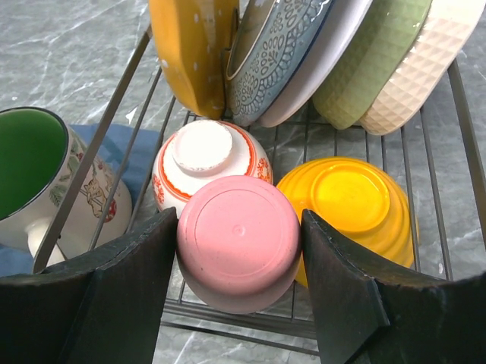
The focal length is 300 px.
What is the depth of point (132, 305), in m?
0.078
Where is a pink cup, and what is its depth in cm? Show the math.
Pixel: (238, 229)
Edge pixels: (239, 176), (239, 312)
Size in the image = 312 - 176 = 136 px
Physical size ≈ 6.0 cm
Distance = focal length × physical size / size in the image = 300 × 6.0 / 136 = 13.2 cm
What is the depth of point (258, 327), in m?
0.246
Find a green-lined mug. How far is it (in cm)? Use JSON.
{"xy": [41, 149], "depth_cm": 26.8}
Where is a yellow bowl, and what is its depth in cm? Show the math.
Pixel: (350, 192)
Edge pixels: (291, 171), (409, 225)
Size in the image = √((409 - 291)² + (225 - 171)²) = 130 px
Physical size ≈ 10.0 cm
Distance = focal length × physical size / size in the image = 300 × 10.0 / 130 = 23.1 cm
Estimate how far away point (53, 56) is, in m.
0.435
